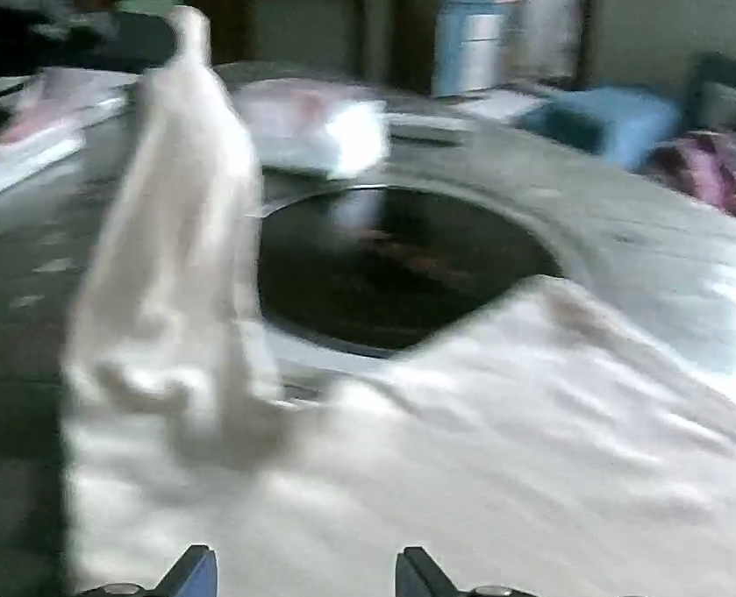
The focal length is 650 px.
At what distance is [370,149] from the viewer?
21.41 inches

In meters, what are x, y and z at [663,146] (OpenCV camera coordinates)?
(0.721, -0.392, 1.446)

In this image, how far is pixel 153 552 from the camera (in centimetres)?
20.7

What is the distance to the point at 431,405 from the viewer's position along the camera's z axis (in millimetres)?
289

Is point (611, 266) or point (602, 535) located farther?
point (611, 266)

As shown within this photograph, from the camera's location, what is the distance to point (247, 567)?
20.8cm

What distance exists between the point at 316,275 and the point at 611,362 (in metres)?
0.181

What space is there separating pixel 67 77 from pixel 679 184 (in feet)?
4.011

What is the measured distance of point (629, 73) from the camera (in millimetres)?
1818

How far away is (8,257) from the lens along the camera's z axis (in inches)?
15.86

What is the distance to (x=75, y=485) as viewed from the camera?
233 mm

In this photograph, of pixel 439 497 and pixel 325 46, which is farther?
pixel 325 46

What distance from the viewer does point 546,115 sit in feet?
4.220

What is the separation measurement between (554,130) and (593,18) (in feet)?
2.788

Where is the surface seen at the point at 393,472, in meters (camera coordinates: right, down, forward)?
(0.011, 0.069, 0.252)

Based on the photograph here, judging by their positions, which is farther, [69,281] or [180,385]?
[69,281]

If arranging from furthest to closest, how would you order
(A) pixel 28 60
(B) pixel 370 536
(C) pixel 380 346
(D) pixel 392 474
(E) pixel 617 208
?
(E) pixel 617 208 → (C) pixel 380 346 → (D) pixel 392 474 → (B) pixel 370 536 → (A) pixel 28 60

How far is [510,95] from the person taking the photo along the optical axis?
3.428 m

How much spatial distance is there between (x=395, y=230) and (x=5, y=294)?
0.265 meters

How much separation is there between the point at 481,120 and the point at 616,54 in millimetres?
1408

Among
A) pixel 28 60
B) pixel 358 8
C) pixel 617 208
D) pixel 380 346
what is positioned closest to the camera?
pixel 28 60

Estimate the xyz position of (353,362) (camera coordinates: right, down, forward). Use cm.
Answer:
(-0.7, 3.2, 32.4)

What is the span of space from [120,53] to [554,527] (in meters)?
0.227
